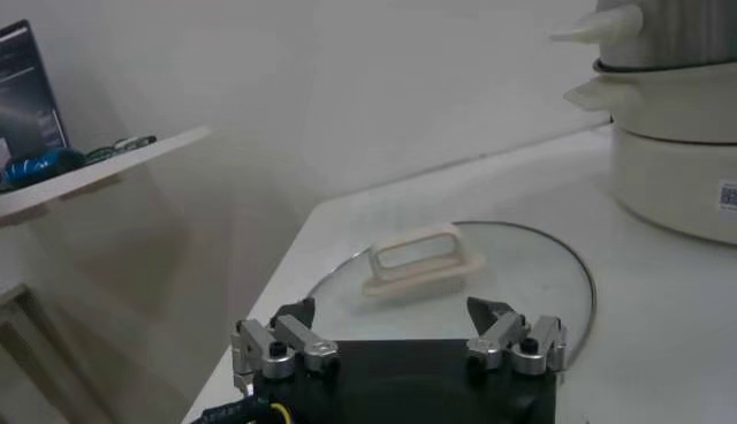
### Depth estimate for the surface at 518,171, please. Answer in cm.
The depth is 59.2 cm.

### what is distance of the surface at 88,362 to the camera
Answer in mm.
The depth is 1021 mm.

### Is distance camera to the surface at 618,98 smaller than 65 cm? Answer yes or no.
Yes.

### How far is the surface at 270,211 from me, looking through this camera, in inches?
Looks like 30.9 in.

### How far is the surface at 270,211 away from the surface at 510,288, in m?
They're about 0.563 m apart.

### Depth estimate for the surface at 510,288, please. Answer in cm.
I'd say 34.0 cm.

